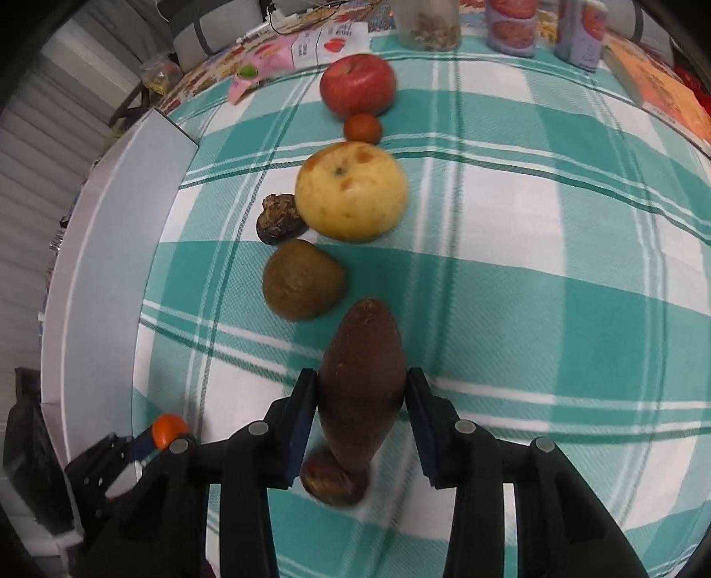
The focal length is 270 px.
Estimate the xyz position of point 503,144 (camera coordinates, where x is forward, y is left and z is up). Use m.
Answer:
(0.163, -0.111, 0.124)

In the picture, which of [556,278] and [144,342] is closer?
[556,278]

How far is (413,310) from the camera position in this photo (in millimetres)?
158

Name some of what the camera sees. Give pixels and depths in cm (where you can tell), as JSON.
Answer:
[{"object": "orange book", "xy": [657, 84]}, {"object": "yellow apple", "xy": [351, 191], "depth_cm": 13.5}, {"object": "brown sweet potato", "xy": [360, 377], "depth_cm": 10.3}, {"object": "small red fruit", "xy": [362, 128], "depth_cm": 17.8}, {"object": "brown-green round fruit", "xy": [303, 279], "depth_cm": 14.2}, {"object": "red apple", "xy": [357, 84], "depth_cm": 16.3}]

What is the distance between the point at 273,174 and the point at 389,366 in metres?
0.206

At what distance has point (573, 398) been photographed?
117mm

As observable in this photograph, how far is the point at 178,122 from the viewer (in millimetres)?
361

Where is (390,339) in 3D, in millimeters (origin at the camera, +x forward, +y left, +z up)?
(108, -12, -13)

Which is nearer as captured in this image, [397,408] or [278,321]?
[397,408]

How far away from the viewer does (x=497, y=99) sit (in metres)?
0.172

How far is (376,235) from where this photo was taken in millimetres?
161

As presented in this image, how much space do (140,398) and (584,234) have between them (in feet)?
1.444

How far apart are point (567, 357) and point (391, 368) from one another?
0.111 meters

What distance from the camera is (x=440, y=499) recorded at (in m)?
0.128

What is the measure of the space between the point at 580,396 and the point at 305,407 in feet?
0.502

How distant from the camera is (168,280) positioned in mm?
239

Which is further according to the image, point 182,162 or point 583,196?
point 182,162

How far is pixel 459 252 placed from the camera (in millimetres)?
157
